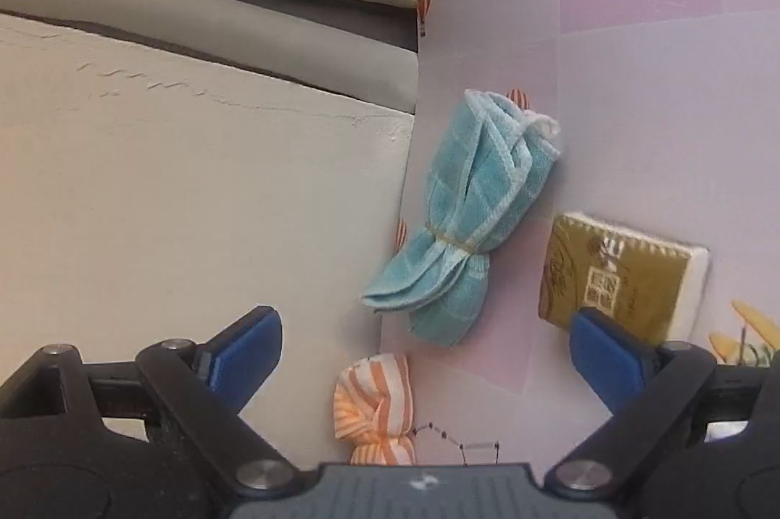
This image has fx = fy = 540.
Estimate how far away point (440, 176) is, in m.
0.32
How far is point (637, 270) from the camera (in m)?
0.22
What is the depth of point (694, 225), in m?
0.22
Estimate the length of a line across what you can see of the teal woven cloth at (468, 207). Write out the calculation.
Real span ~ 14.6 cm
Edge pixels: (410, 325), (519, 108)
Span in the image = sqrt((519 - 410)**2 + (325 - 108)**2) = 243 px
